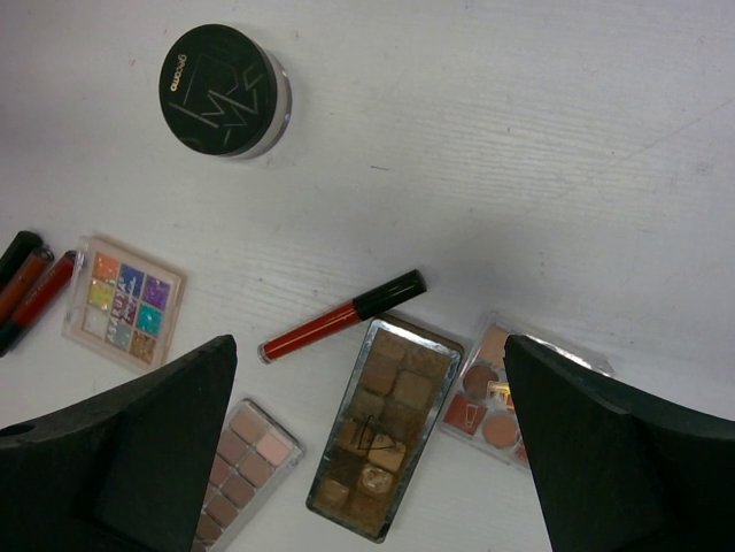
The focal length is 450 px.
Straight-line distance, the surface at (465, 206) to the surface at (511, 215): 2.3 cm.
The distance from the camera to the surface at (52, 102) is 27.6 cm.
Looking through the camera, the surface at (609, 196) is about 21.2 cm away.
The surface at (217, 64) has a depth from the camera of 21.9 cm.
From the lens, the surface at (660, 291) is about 21.3 cm away.
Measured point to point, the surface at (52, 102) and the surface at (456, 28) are 24.6 cm apart.
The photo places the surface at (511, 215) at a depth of 22.4 cm.
